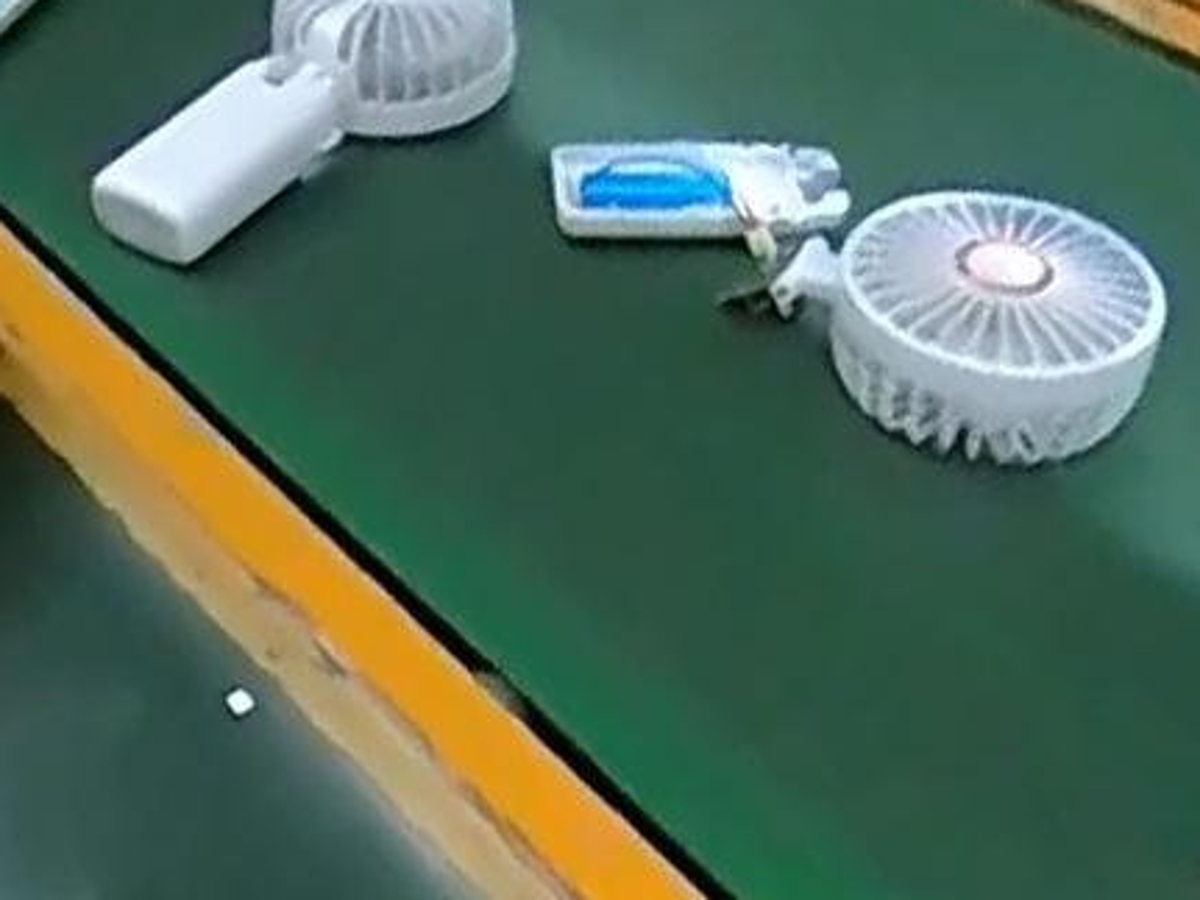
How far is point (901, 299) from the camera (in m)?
0.582
